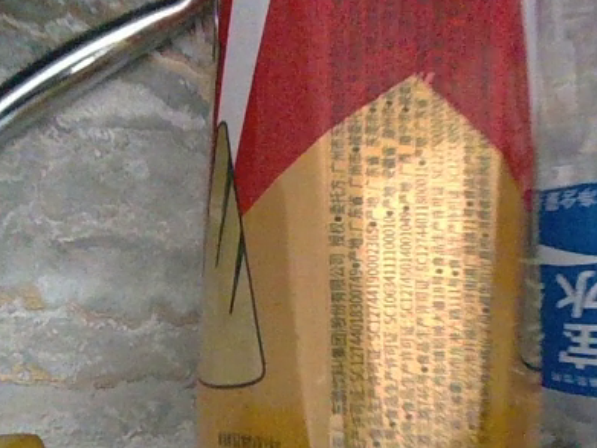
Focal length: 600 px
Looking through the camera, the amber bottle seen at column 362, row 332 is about 3.6 inches away.
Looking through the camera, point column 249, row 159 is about 4.0 inches away.
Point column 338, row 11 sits 4.0 inches from the camera.
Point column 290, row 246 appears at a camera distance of 3.7 inches.
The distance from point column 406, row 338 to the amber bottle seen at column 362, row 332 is 0.3 inches.
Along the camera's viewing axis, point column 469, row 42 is 4.1 inches out.
